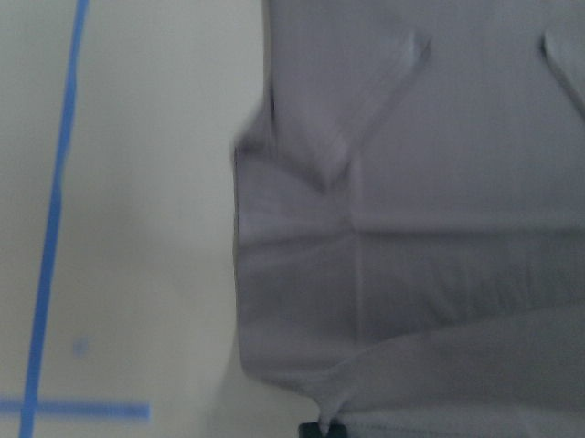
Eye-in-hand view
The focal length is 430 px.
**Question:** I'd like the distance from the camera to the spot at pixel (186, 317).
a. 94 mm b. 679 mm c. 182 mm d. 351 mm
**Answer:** d

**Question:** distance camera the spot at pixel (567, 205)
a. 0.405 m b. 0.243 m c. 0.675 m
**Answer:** a

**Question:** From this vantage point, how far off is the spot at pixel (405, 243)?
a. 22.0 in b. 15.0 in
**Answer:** b

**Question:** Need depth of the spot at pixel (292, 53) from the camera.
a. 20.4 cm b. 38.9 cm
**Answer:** b

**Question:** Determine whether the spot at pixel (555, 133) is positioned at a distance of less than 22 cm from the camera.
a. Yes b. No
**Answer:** b

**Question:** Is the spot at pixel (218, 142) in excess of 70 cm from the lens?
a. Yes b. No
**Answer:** b

